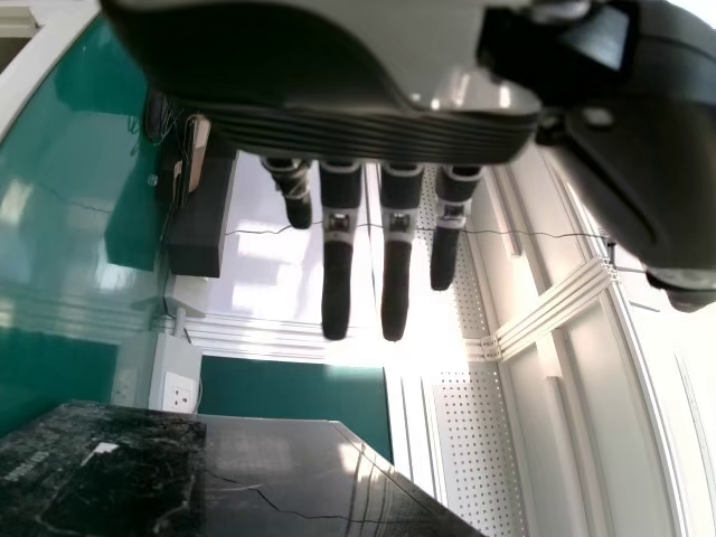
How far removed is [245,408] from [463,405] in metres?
0.565

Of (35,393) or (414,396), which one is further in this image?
(414,396)

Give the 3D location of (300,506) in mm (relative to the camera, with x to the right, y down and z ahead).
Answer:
(-37, 137, 214)

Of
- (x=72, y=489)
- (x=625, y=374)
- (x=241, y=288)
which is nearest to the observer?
(x=72, y=489)

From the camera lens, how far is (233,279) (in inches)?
44.52

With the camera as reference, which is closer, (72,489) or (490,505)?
(72,489)

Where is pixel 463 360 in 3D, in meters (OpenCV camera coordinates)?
(0.269, 0.291, 1.187)

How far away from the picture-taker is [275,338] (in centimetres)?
107.8

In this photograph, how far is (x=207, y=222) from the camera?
2.886ft

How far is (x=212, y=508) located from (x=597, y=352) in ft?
3.103

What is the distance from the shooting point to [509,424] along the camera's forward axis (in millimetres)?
1121

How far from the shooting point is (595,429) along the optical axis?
0.886m

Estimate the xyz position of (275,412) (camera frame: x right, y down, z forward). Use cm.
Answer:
(-21.7, 36.7, 97.9)

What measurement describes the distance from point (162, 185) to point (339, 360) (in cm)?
61.3

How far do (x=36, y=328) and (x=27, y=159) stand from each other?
132 mm

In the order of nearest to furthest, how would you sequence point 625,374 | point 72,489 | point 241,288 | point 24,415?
point 72,489, point 24,415, point 625,374, point 241,288

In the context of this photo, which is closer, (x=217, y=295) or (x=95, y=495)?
(x=95, y=495)

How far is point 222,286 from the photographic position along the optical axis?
111.0 centimetres

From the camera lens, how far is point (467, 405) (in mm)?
1115

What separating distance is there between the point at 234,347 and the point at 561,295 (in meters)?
0.807

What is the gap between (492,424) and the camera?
1.108 metres

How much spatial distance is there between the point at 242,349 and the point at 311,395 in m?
0.205

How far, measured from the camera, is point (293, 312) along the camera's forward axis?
1.131m
